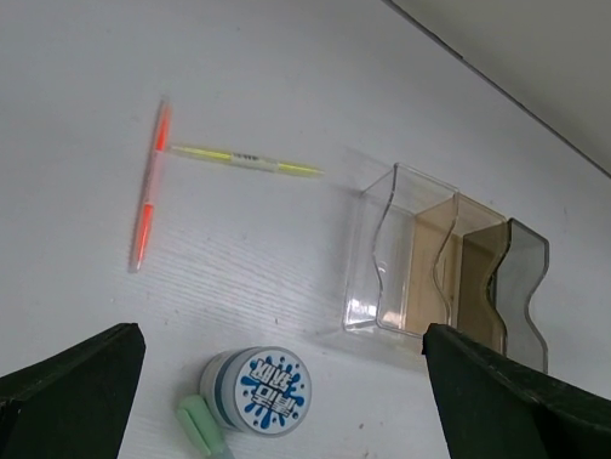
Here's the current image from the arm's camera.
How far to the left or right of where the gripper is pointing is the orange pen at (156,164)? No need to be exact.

Left: 11 centimeters

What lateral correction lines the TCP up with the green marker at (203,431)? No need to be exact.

Left: 7 centimeters

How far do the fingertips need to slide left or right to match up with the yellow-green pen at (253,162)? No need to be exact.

Left: 4 centimeters

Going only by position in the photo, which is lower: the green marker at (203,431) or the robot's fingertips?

The green marker at (203,431)

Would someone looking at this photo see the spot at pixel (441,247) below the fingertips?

No

